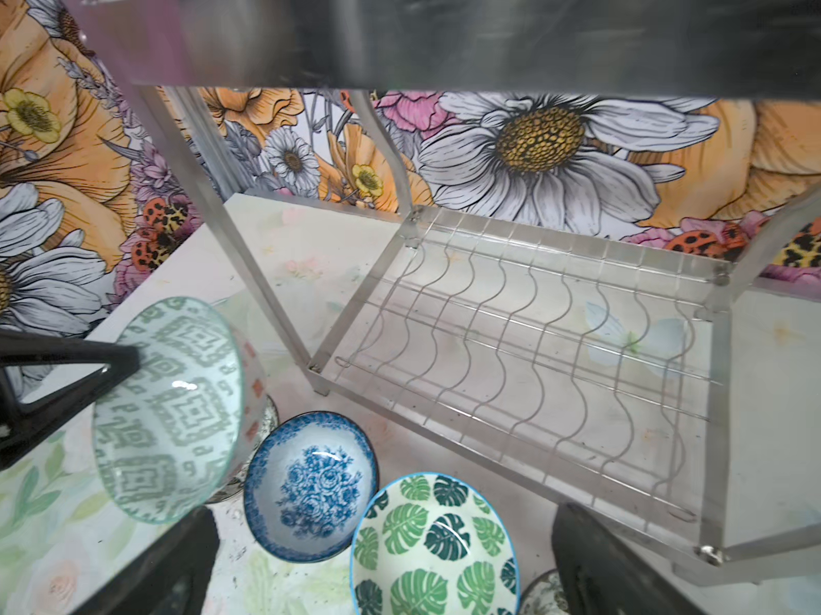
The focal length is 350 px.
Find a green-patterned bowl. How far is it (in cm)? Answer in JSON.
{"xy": [433, 562], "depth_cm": 29.2}
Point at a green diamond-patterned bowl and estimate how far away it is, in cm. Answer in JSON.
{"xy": [176, 422], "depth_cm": 24.0}
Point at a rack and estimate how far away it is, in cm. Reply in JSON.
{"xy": [540, 345], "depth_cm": 41.6}
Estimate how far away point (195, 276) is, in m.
0.627
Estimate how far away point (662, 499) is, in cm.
31.0
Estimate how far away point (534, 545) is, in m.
0.309
